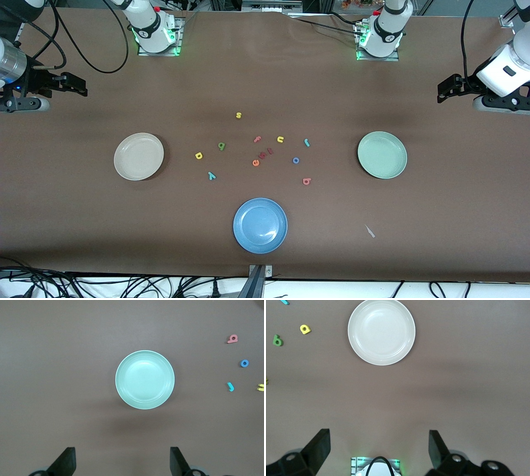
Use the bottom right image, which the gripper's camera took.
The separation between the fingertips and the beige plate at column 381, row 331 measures 0.394 m.
